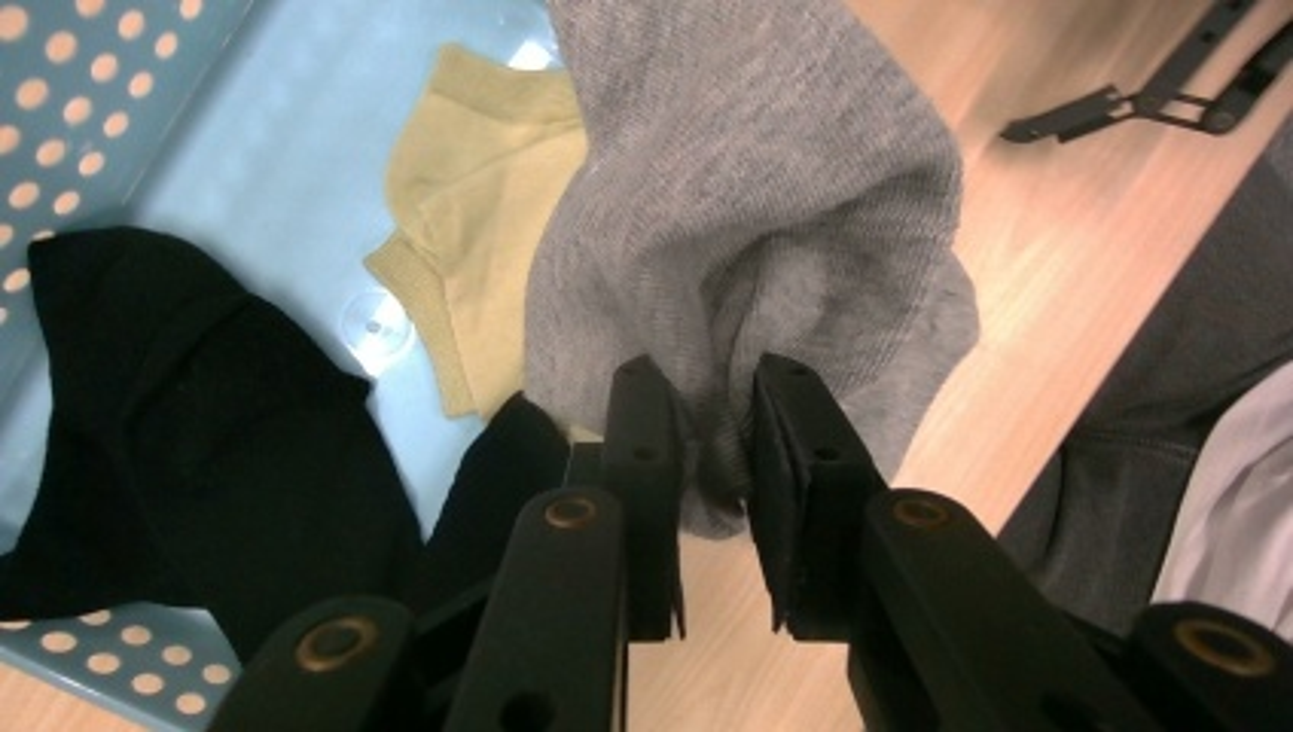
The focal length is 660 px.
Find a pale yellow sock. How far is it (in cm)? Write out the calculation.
Location: (486, 157)
Opposite edges: (431, 358), (512, 70)
Size in pixels = sqrt((512 - 431)^2 + (358 - 70)^2) = 299 px
Real size: about 10.8 cm
Depth = focal length * real size / size in pixels = 660 * 10.8 / 299 = 23.8 cm
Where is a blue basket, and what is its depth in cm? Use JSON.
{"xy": [202, 117], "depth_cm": 23.0}
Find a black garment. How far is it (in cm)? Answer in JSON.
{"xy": [1090, 526], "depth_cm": 39.3}
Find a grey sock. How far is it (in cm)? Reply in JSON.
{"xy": [773, 163], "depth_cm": 8.7}
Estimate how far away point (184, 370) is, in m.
0.221
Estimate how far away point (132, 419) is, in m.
0.223
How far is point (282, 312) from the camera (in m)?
0.231
